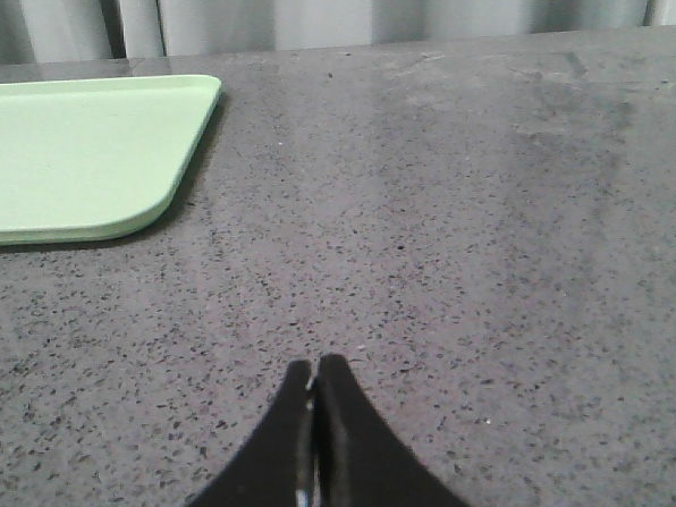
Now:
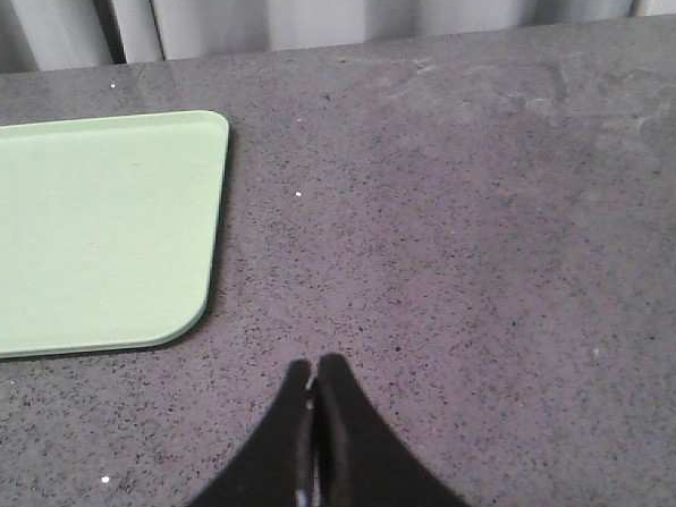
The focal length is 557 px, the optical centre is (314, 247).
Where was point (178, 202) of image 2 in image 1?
[155, 138]
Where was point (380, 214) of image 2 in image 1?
[383, 148]
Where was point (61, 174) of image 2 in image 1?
[34, 121]
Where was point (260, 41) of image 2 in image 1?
[264, 43]
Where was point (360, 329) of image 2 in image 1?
[354, 232]
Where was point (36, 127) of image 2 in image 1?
[19, 89]
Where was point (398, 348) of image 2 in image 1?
[401, 247]
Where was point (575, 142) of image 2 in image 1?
[601, 98]
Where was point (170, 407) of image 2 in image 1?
[104, 296]
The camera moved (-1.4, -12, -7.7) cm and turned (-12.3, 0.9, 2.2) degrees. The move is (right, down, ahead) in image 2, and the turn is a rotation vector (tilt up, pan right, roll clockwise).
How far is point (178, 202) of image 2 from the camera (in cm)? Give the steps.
Match in image 1: (155, 138)
Lens distortion: small
Without the rotation = (155, 138) rotated by (12.3, -0.9, -2.2) degrees = (128, 12)
Shift in y = 12 - 202 = -190 px
Pixels from centre = 12 - 247 = -235 px
Depth = (focal length * move down - pixels from centre * move ahead) / shift = (557 * (-12) - (-235) * (-7.7)) / (-190) = (-6684 - 1809.5) / (-190) = -8493.5 / (-190) = 44.7 cm
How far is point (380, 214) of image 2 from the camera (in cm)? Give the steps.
Match in image 1: (383, 148)
Lens distortion: small
Without the rotation = (383, 148) rotated by (12.3, -0.9, -2.2) degrees = (372, 15)
Shift in y = 15 - 214 = -199 px
Pixels from centre = 15 - 247 = -232 px
Depth = (focal length * move down - pixels from centre * move ahead) / shift = (557 * (-12) - (-232) * (-7.7)) / (-199) = (-6684 - 1786.4) / (-199) = -8470.4 / (-199) = 42.6 cm
